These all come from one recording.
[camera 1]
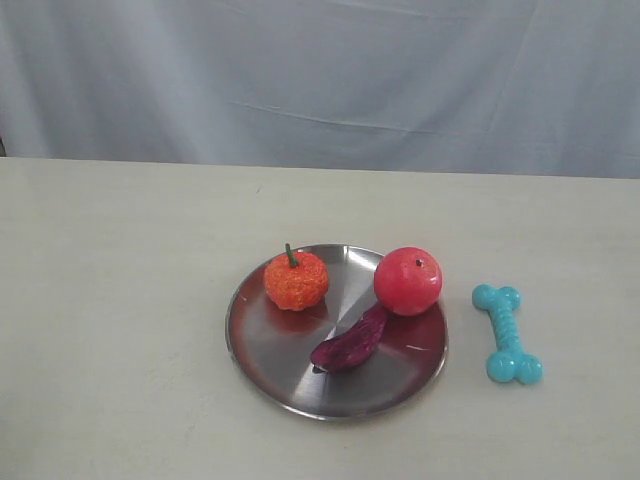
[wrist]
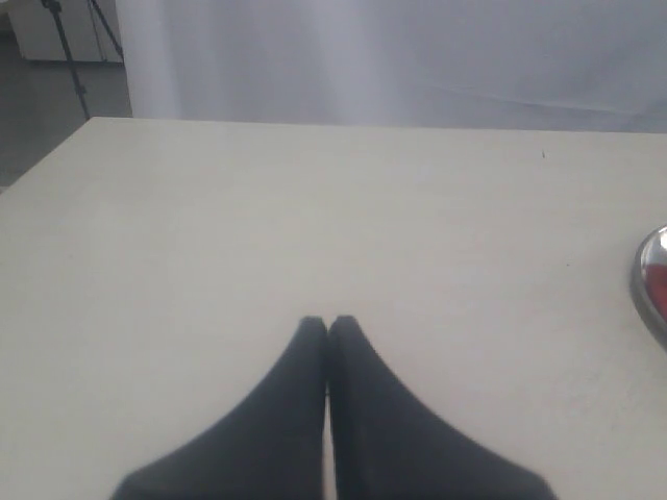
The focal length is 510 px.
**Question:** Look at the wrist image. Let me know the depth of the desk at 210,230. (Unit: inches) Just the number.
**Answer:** 19

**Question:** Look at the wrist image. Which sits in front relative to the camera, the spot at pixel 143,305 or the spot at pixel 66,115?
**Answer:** spot at pixel 143,305

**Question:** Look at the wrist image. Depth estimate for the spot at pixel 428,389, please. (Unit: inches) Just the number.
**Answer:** 13

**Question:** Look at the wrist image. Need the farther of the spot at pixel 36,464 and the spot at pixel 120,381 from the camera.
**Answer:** spot at pixel 120,381

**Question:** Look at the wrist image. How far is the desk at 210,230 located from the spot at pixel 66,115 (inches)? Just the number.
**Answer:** 105

